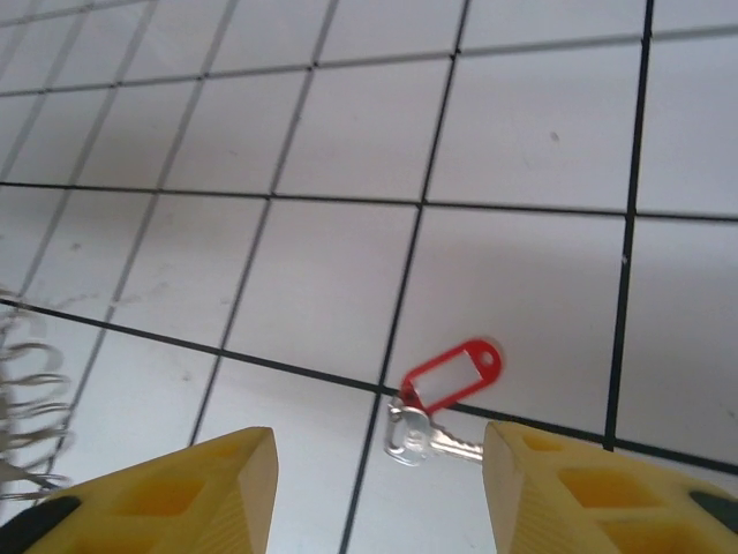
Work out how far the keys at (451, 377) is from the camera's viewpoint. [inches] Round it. 8 inches
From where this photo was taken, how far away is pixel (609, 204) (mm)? 211 millimetres
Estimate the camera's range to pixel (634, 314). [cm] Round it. 19 centimetres
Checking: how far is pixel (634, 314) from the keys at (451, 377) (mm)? 83 millimetres
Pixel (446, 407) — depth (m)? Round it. 0.21 metres
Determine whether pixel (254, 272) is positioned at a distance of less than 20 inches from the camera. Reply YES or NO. YES
